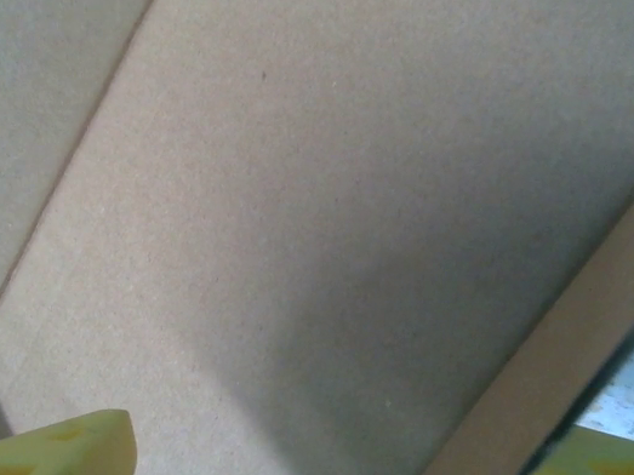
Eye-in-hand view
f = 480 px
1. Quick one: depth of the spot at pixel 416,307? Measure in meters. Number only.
0.093
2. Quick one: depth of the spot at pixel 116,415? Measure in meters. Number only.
0.086
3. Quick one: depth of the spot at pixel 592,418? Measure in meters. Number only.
0.126
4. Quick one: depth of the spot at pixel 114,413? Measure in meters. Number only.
0.086
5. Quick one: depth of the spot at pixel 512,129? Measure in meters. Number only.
0.087
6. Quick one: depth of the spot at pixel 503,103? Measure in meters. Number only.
0.088
